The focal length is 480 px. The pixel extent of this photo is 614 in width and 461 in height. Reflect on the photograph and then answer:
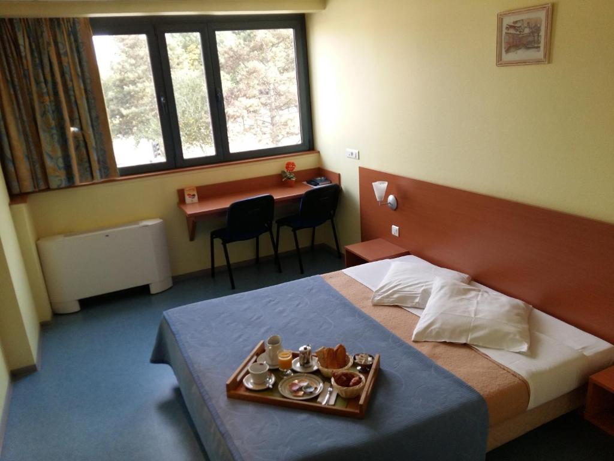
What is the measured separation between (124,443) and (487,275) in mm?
2262

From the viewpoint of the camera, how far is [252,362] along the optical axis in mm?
2303

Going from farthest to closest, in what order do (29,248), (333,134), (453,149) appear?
1. (333,134)
2. (29,248)
3. (453,149)

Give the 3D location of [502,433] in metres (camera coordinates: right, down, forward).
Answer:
(0.88, 0.91, 2.15)

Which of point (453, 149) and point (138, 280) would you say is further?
point (138, 280)

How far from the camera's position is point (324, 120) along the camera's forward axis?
4680 millimetres

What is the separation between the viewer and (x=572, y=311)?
8.11ft

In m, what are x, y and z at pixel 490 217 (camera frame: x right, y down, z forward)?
(1.09, -0.08, 2.86)

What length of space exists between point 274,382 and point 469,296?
1159 mm

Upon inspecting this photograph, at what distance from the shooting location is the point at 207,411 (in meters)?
2.06

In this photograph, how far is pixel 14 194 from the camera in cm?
383

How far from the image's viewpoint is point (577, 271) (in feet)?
7.86

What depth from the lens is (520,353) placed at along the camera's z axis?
2242 millimetres

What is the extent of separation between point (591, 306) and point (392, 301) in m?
1.02

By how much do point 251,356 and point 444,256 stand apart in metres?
1.62

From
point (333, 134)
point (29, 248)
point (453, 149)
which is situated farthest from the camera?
point (333, 134)

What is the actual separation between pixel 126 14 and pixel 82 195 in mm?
1513

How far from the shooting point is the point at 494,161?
9.17ft

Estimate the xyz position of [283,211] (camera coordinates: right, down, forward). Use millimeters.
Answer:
(-233, -191, 4824)

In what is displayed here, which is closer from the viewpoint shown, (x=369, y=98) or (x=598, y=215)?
(x=598, y=215)

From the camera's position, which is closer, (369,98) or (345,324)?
(345,324)

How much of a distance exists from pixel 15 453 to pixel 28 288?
1.51 metres

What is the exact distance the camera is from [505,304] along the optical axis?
2.48 meters
